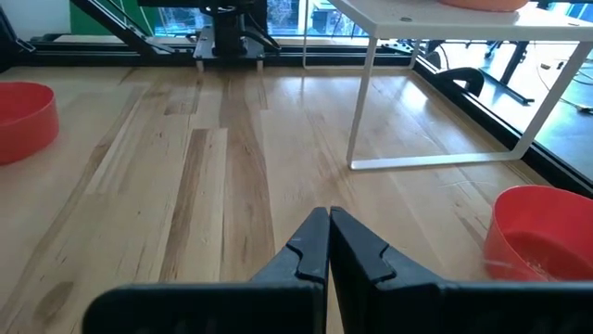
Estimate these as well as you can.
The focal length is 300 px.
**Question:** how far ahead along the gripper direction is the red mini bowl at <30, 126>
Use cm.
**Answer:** 21.1

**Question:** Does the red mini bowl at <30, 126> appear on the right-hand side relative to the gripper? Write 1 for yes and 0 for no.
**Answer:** 0

